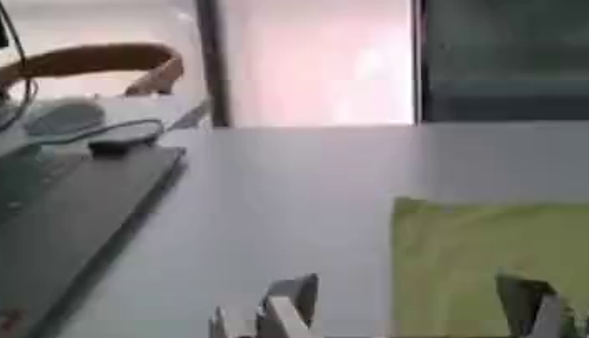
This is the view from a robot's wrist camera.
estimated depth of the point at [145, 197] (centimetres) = 51
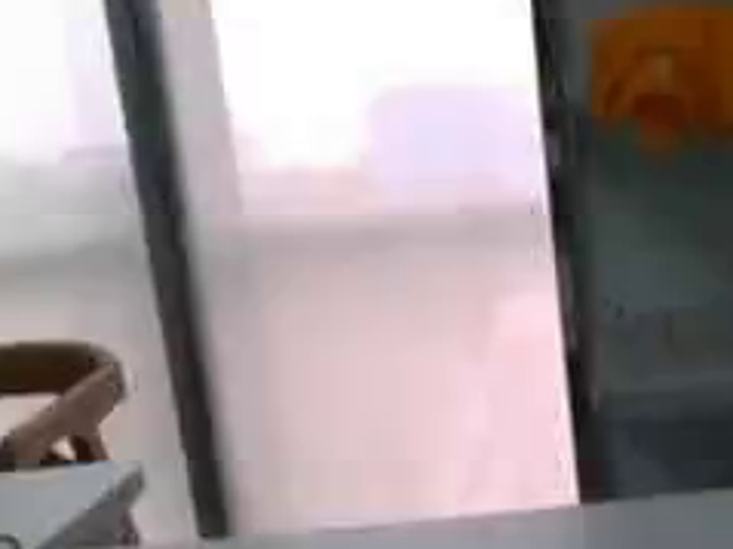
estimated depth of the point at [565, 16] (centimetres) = 149
